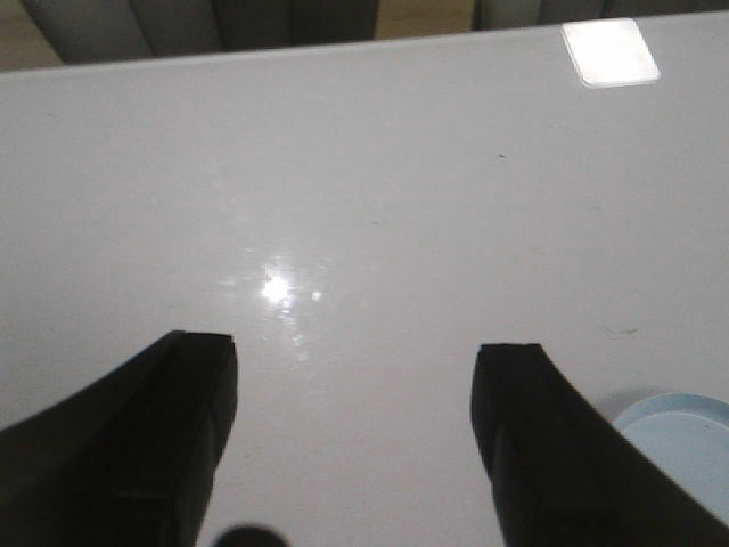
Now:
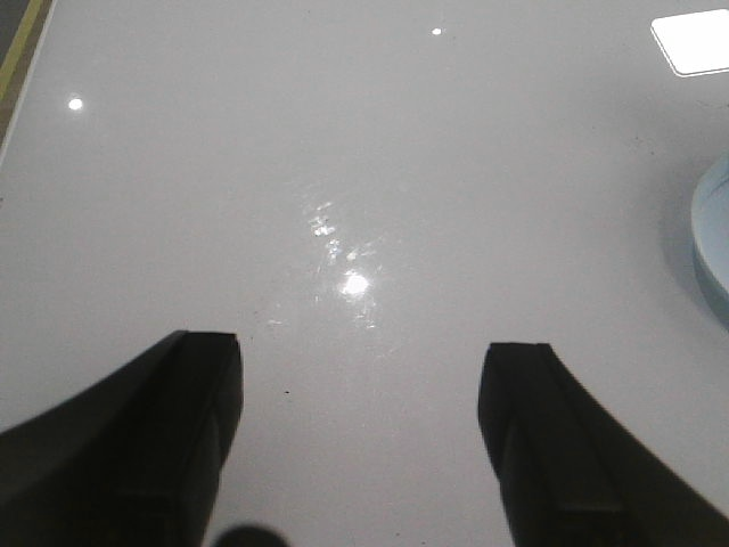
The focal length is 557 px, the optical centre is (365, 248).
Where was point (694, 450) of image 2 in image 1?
out of view
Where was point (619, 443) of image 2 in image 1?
on the gripper
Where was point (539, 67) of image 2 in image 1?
[447, 268]
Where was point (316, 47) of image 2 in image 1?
[221, 220]
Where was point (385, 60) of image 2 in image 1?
[295, 245]
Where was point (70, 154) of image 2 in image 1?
out of view
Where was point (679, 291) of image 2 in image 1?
out of view
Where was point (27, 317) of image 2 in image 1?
out of view
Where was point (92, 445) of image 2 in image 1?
on the gripper
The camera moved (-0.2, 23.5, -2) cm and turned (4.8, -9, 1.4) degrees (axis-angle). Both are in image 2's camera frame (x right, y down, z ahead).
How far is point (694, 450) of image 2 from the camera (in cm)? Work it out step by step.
In image 1: out of view, so can't triangulate
Estimated depth ≈ 34.4 cm
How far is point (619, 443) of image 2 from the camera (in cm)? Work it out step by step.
In image 1: it moves with the camera, so can't triangulate
Estimated depth ≈ 8.2 cm
